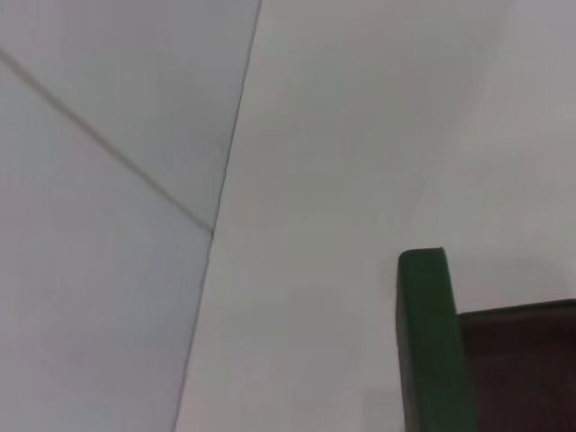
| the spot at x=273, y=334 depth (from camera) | 40.6 centimeters |
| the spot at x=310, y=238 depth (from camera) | 43.6 centimeters |
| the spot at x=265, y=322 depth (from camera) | 41.6 centimeters |
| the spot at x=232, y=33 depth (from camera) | 59.7 centimeters |
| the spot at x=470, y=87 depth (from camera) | 43.2 centimeters |
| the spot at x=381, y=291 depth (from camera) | 37.8 centimeters |
